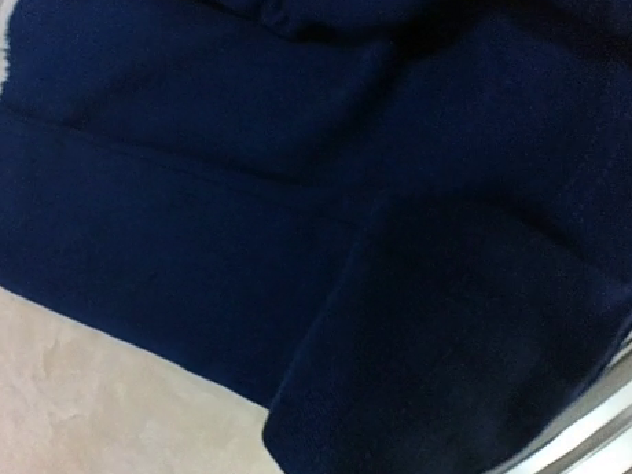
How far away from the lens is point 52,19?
0.518 feet

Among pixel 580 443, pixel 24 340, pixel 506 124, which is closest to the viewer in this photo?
pixel 506 124

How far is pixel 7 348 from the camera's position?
18.5 centimetres

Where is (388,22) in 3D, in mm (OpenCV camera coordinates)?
(21, -65, 130)

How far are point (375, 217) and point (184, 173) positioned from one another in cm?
6.7

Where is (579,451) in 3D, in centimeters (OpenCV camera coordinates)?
(10.2, 8.4, 14.9)

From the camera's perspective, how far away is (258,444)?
16.9 cm

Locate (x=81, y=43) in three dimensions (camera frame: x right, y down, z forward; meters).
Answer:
(-0.092, -0.075, 0.157)

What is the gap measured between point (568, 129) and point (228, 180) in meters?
0.108

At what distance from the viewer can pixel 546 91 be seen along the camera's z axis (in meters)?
0.123

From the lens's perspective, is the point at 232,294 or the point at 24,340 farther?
the point at 24,340

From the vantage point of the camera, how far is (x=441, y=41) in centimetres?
13.4

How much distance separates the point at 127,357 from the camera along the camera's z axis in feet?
0.569

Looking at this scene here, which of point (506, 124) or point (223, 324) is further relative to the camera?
point (223, 324)

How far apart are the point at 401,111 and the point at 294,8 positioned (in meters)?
0.048

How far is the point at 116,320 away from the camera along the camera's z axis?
16.8cm

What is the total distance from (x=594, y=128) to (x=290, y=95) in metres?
0.094

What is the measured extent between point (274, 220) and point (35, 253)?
10.4 cm

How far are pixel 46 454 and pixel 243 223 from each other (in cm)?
16.1

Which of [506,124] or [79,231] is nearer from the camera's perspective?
[506,124]

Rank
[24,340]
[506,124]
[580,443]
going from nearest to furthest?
1. [506,124]
2. [580,443]
3. [24,340]

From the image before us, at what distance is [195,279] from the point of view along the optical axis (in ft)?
0.521

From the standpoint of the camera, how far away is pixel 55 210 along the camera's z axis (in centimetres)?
16.5
